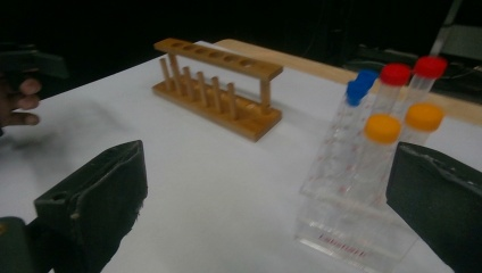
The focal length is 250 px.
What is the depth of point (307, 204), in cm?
19.6
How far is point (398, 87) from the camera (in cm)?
20.5
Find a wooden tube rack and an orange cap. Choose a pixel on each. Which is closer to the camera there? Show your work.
Wooden tube rack: at (248, 116), depth ≈ 36.0 cm
Orange cap: at (424, 116), depth ≈ 16.3 cm
Depths: 16.3 < 36.0
Closer to the camera: orange cap
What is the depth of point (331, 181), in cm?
19.3
